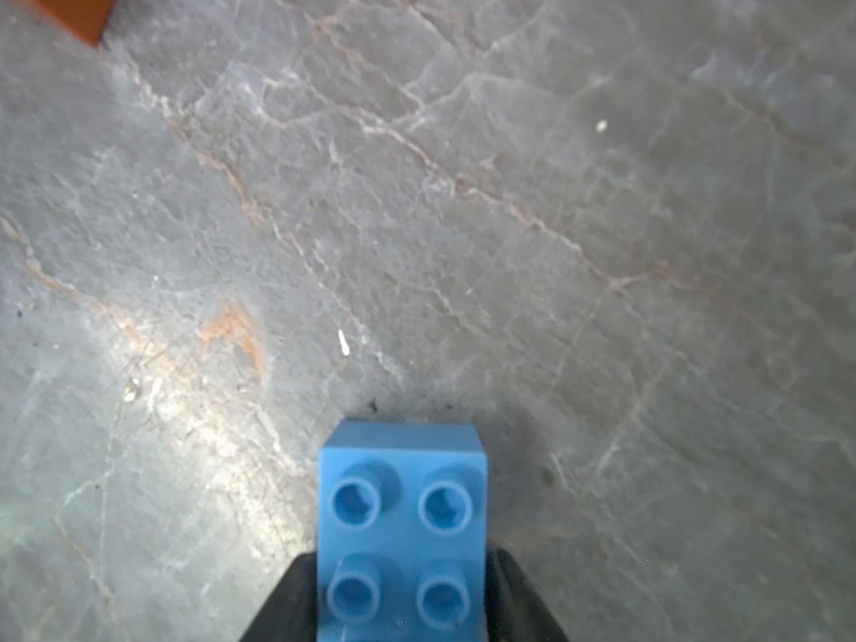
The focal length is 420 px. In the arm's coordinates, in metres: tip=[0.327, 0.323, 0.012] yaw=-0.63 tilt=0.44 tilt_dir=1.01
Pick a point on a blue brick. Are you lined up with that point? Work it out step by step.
Blue brick: at (401, 544)
Where the gripper would land: (404, 573)
Gap right in the image ≈ 0.000 m
Gap up in the image ≈ 0.015 m
Image right, in the arm's axes = (cos(yaw), sin(yaw)) = (cos(-0.63), sin(-0.63)) = (0.808, -0.589)
Image up, in the arm's axes = (-sin(yaw), cos(yaw)) = (0.589, 0.808)
Move = gap right × image right + gap up × image up = 0.000 × (0.808, -0.589) + 0.015 × (0.589, 0.808) = (0.009, 0.012) m
Goal = tip + move = (0.327, 0.323) + (0.009, 0.012) = (0.336, 0.335) m
Distance to move = √(0.009² + 0.012²) = 0.015 m
Lined up (within 0.02 m)? 0.015 < 0.02, so yes
